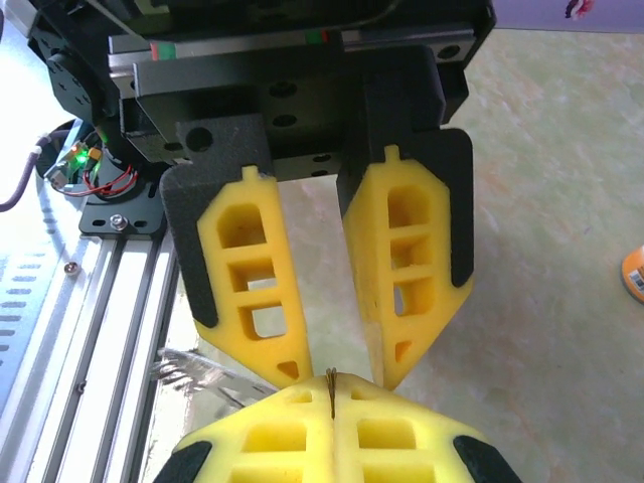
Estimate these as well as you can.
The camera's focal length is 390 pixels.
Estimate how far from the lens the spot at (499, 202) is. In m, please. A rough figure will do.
0.36
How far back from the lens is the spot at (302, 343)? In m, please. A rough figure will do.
0.10
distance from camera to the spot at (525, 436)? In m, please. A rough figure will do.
0.27
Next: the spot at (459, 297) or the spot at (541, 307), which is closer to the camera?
spot at (459, 297)
